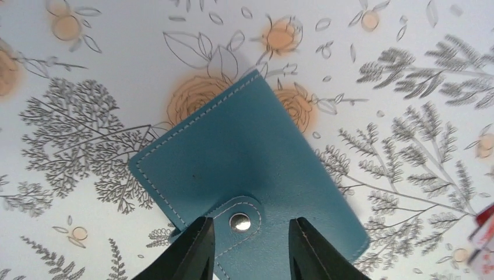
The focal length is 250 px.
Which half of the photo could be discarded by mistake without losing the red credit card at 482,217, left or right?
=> left
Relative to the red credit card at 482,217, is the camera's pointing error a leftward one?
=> yes
